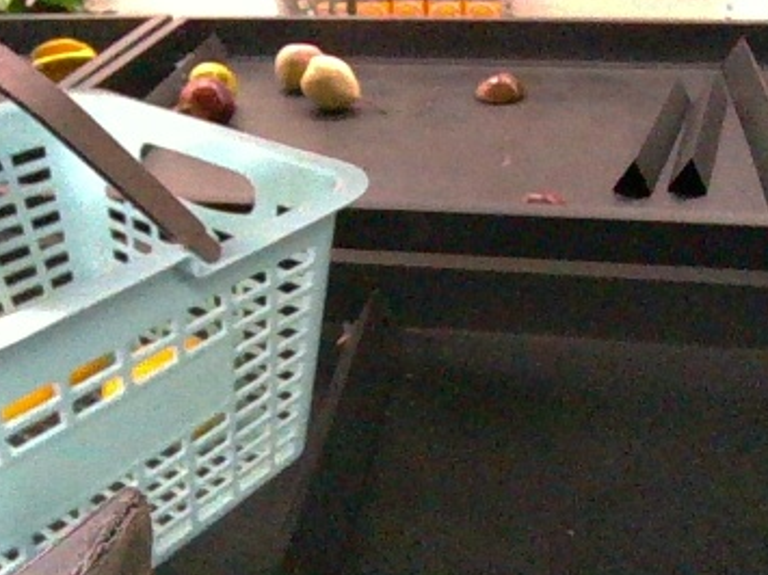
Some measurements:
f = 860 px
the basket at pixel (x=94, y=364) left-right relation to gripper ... left
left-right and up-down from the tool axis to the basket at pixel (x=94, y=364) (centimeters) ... left by 15.8; down by 13.2
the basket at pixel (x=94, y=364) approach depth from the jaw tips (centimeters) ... 24.5
